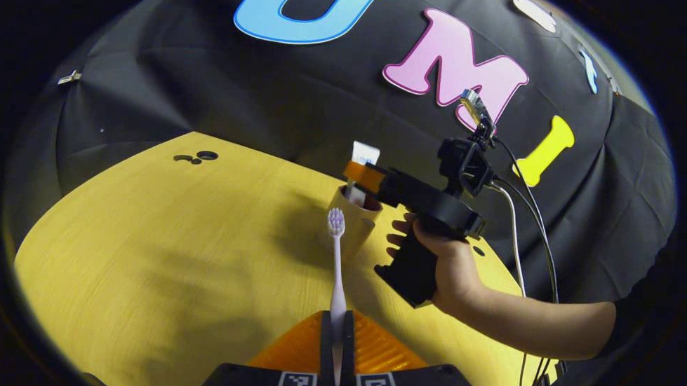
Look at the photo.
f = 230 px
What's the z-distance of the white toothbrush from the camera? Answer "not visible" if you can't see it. It's roughly 0.150 m from the lens.
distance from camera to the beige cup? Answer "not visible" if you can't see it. It's roughly 0.293 m from the lens.
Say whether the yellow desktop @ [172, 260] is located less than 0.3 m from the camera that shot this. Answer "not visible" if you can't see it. Yep
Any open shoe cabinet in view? Nope
